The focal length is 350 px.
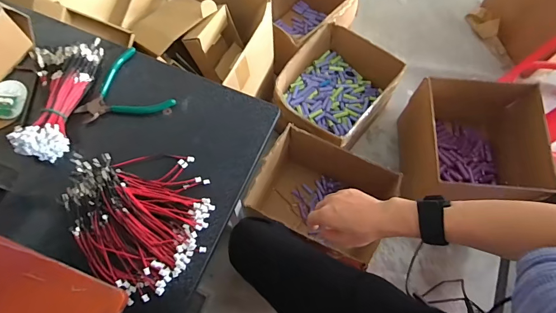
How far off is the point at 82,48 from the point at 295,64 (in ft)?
2.44

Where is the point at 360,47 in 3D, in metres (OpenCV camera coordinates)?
(0.284, -0.374, 1.196)

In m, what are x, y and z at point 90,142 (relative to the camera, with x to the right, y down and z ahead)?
(-0.252, -0.019, 0.467)

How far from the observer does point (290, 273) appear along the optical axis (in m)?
0.63

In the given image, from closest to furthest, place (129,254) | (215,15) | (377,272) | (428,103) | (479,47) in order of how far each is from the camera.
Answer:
(129,254)
(215,15)
(428,103)
(377,272)
(479,47)

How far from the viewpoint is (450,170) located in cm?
121.5

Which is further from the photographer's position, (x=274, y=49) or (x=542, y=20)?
(x=542, y=20)

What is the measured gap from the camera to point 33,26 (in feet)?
1.66

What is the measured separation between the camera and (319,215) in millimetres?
479

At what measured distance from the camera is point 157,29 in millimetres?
966

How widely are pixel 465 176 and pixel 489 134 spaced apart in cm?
20.1

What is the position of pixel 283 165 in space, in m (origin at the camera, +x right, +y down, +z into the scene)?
(0.019, 0.034, 1.264)

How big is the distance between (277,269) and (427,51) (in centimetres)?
129.2

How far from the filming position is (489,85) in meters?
1.06

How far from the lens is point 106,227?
0.41 metres

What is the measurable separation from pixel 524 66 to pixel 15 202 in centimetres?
153.6

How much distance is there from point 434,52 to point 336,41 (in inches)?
21.45

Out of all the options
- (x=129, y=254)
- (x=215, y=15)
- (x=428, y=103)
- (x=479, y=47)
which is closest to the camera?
(x=129, y=254)

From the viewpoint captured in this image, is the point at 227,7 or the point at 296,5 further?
the point at 296,5

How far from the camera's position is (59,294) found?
28.5 centimetres

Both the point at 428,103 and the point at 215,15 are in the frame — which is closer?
the point at 215,15

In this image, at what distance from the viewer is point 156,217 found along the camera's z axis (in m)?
0.41

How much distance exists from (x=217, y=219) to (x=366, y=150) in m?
1.01
